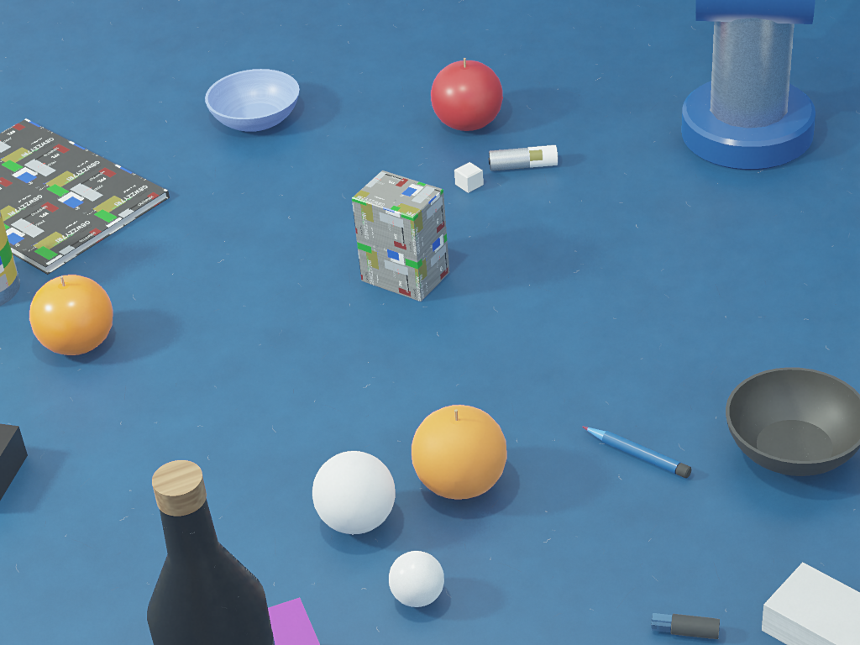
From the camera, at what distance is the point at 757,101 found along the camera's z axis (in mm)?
1701

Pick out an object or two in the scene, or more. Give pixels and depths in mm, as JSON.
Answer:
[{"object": "plug", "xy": [686, 625], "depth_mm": 1252}, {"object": "block", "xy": [469, 177], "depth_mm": 1714}]

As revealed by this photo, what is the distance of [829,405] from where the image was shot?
1.418m

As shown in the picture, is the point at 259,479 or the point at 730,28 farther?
the point at 730,28

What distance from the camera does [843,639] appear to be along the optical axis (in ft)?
3.970

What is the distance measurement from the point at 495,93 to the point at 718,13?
26.2cm

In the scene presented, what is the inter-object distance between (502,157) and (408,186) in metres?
0.200

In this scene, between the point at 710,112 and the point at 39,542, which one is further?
the point at 710,112

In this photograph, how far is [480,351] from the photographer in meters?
1.531

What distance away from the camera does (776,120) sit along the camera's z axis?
172.4 cm

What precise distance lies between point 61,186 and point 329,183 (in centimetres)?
28.3

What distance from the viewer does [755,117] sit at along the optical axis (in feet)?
5.623

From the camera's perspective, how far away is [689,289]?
5.184 ft

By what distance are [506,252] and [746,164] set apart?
27.4cm

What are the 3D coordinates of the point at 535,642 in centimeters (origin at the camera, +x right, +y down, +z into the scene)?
(7.9, 24.1, 126.5)

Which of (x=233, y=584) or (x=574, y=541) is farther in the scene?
(x=574, y=541)

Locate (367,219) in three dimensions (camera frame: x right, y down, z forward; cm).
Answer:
(-5.8, -9.6, 156.6)

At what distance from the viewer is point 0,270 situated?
1613mm
